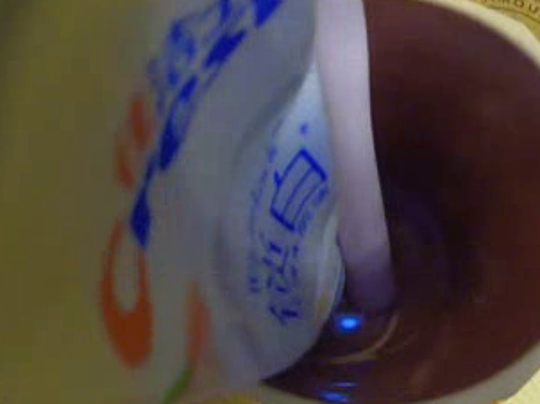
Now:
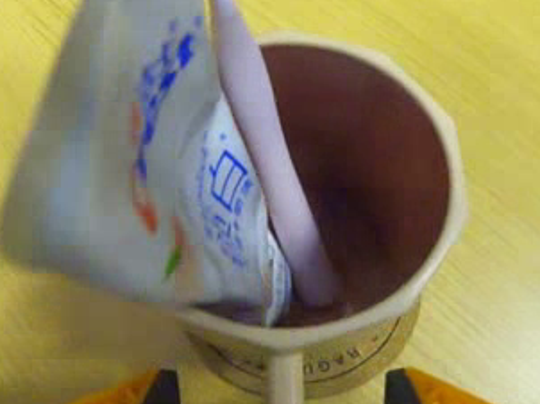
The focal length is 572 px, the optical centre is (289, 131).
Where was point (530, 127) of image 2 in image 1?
out of view
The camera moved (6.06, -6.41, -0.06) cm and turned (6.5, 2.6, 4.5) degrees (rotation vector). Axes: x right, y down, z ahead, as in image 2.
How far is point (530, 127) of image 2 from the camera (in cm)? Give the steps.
In image 1: out of view, so can't triangulate
Depth by eye ≈ 23.8 cm
